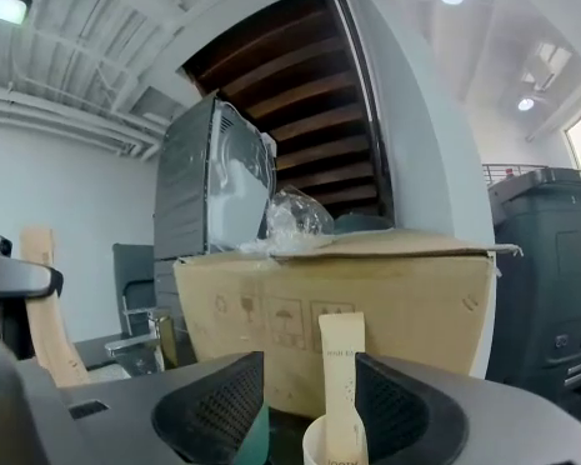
Operator: distance camera the spot at <295, 186>
Robot: 2.084 m
Operator: The spot at <297, 346> further away than the spot at <234, 339>? True or false?
Robot: false
Operator: ok so the spot at <316, 259> and the spot at <256, 290>, which one is further away from the camera in this shot
Robot: the spot at <256, 290>
Operator: If I drew a straight line from the spot at <281, 226> to the spot at <316, 259>, how long would it be?
Robot: 0.218 m
Operator: Looking at this photo, is the spot at <419, 349> or the spot at <281, 226> farther from where the picture was taken?
Robot: the spot at <281, 226>
